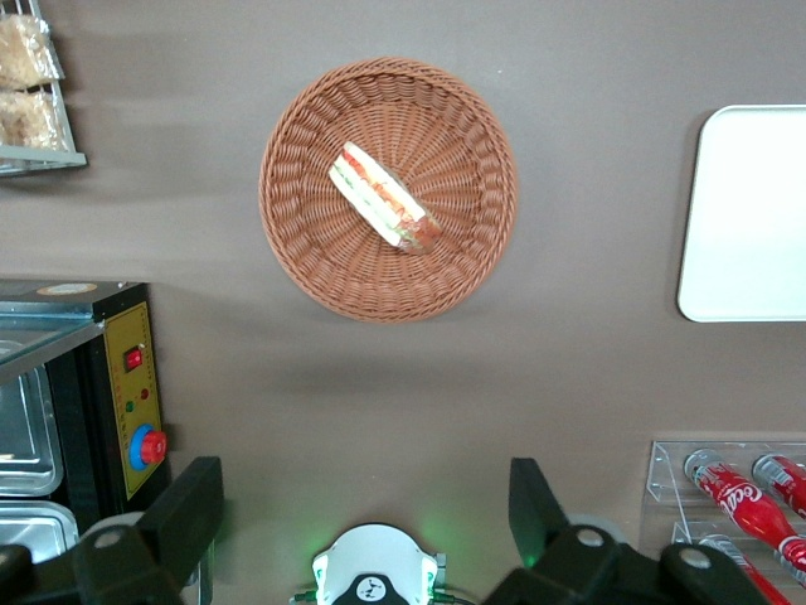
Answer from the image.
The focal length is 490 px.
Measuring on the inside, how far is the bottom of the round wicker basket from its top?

Approx. 4 cm.

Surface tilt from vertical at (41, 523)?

Approx. 87°.

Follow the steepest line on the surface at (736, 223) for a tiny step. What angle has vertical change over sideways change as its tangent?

Approx. 0°.

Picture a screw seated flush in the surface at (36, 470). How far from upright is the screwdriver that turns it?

Approx. 4°.

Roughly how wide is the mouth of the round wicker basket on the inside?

Approx. 27 cm.

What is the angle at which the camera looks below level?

Approx. 76°.

